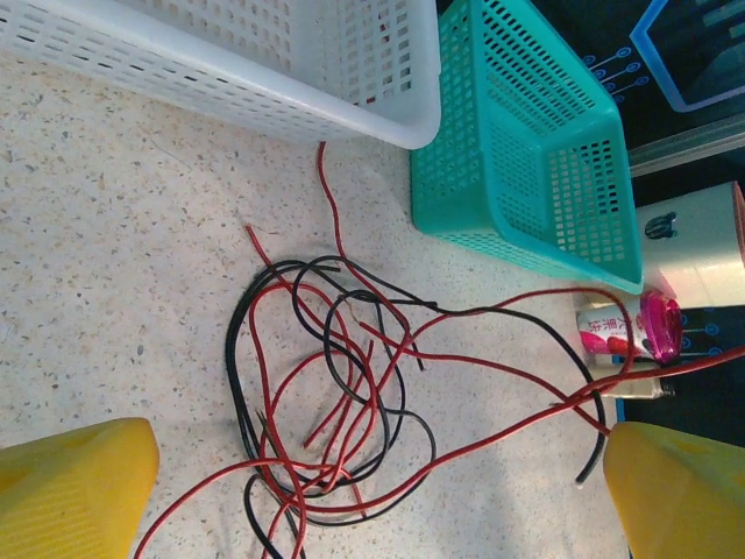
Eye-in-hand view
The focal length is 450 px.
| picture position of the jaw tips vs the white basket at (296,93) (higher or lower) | Lower. |
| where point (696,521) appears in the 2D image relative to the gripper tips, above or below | Below. |
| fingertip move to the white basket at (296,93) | 40 mm to the left, 54 mm up, 159 mm forward. |
